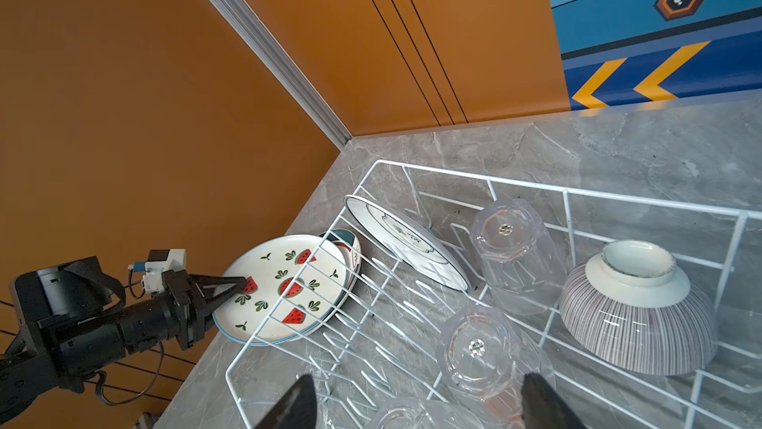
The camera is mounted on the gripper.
**Question:** Which vertical line of a 3x3 composition grid lies farther from the dish rack at pixel (755, 424): left or right?
**Answer:** Left.

**Question:** After turning this image 90 degrees to the left, is the dish rack at pixel (755, 424) in the top or bottom half?
**Answer:** Top.

